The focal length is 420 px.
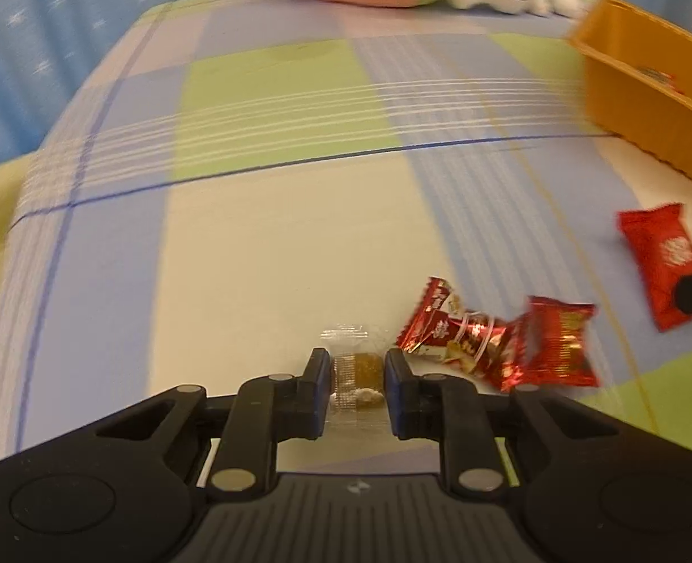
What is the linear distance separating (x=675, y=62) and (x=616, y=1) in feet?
0.288

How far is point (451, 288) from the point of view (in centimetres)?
17.9

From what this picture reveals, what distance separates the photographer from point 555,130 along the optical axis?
26.6cm

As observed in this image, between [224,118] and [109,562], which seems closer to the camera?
[109,562]

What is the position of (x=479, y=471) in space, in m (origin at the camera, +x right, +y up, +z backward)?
(0.022, -0.032, -0.063)

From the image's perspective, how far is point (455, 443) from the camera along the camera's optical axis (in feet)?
0.238

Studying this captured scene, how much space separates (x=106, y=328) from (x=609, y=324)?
249 millimetres

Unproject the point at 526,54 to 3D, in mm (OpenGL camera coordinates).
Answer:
(173, 216, -336)

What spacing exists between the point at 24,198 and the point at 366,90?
27.5cm

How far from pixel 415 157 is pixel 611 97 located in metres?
0.155

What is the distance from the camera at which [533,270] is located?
20.0 centimetres

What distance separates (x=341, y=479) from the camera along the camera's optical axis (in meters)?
0.063

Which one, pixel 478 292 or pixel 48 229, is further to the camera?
pixel 48 229

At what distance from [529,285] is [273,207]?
0.142 metres

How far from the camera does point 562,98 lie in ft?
0.955

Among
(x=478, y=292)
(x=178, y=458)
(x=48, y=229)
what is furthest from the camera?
(x=48, y=229)

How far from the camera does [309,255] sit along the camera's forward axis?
0.209 meters

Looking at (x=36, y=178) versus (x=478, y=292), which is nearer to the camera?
(x=478, y=292)

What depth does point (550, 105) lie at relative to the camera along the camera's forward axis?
0.932 feet

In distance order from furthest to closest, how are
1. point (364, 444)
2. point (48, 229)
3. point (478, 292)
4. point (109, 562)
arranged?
point (48, 229)
point (478, 292)
point (364, 444)
point (109, 562)

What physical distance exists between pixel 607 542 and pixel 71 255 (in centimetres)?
26.8

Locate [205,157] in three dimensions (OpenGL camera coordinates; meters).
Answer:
(-0.091, 0.079, -0.255)

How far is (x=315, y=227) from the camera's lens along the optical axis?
0.720 ft
